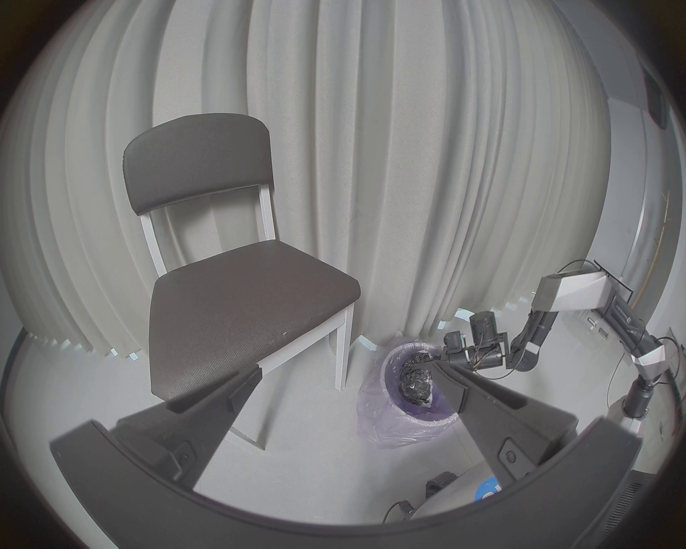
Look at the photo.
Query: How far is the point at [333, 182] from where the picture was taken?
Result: 420 millimeters
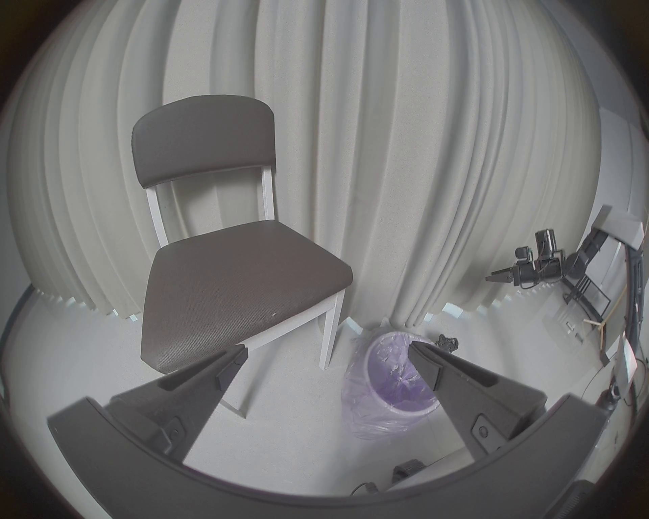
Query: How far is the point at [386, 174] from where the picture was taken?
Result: 447 millimeters
